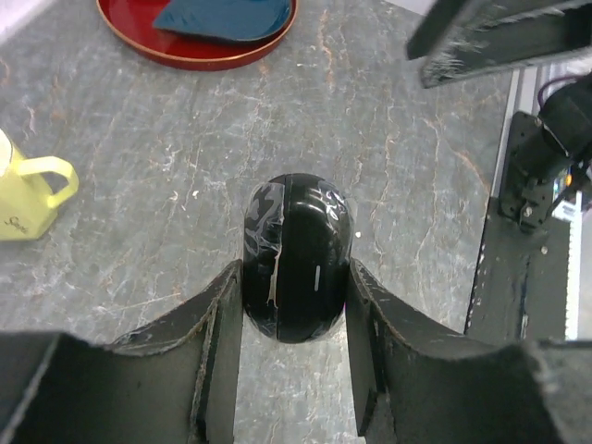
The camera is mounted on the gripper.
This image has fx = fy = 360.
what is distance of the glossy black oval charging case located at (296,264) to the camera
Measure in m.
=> 0.124 meters
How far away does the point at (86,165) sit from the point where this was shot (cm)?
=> 43.5 centimeters
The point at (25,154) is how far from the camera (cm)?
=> 43.0 centimeters
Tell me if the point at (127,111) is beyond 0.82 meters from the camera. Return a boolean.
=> false
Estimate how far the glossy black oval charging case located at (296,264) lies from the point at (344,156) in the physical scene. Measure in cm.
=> 38.4 centimeters
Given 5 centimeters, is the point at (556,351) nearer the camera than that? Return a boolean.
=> true
